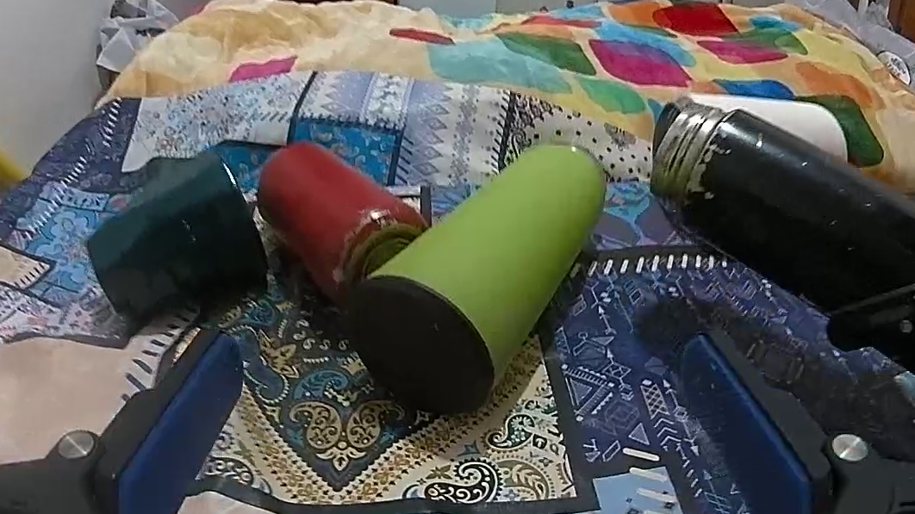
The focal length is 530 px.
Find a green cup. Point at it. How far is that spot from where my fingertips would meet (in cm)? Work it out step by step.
Where the fingertips would meet: pixel (461, 320), depth ≈ 13.1 cm
Green cup: pixel (440, 320), depth ≈ 17.7 cm
Forward = object depth − fingertip depth = 17.7 − 13.1 = 4.6 cm
Right of the fingertips ≈ -0.7 cm
Down from the fingertips ≈ 1.3 cm
Distance = √(forward² + right² + down²) = √(4.6² + (-0.7)² + 1.3²) = 4.8 cm
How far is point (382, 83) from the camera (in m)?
0.578
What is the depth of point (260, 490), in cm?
15.6
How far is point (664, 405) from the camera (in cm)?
19.9
